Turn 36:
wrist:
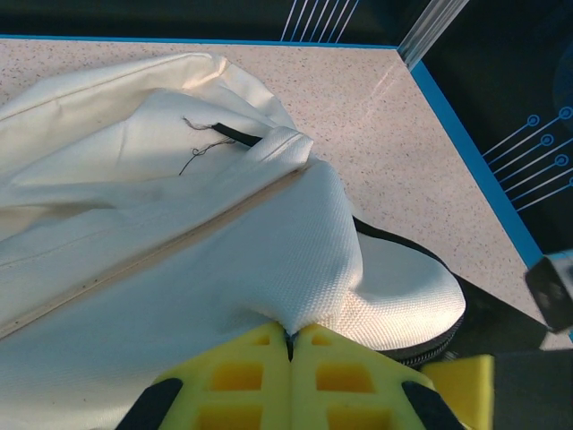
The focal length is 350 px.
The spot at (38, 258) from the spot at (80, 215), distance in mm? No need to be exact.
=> 46 mm
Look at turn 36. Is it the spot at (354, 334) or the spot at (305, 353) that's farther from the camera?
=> the spot at (354, 334)
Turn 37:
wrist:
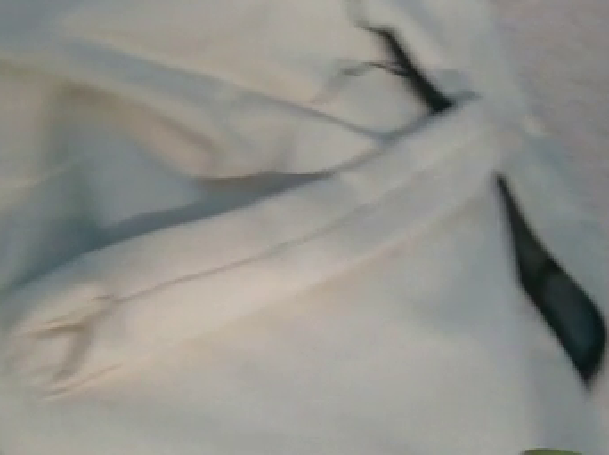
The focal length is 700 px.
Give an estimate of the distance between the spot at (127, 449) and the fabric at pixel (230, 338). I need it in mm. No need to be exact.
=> 57 mm
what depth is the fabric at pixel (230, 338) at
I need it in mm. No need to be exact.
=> 264 mm
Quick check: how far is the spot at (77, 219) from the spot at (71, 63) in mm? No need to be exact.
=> 57 mm
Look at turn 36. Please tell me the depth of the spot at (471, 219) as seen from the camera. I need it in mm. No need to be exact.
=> 520 mm
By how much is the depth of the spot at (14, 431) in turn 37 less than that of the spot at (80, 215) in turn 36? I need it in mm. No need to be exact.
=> 47 mm
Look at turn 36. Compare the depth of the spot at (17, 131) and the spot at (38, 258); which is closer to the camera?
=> the spot at (38, 258)
